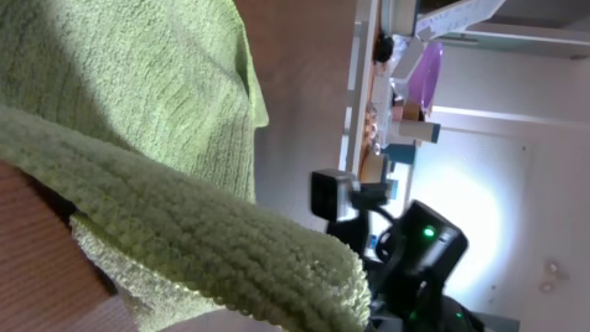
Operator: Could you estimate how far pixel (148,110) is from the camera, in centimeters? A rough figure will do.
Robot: Approximately 22 centimeters.
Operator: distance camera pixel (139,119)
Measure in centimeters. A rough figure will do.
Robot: Roughly 21 centimeters.
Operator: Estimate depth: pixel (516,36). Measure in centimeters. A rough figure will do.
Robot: 199 centimeters, roughly.
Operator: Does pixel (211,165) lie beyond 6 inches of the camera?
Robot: yes
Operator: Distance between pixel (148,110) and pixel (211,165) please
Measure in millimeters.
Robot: I'd say 65 millimeters.
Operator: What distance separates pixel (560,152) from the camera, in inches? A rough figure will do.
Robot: Around 119 inches.
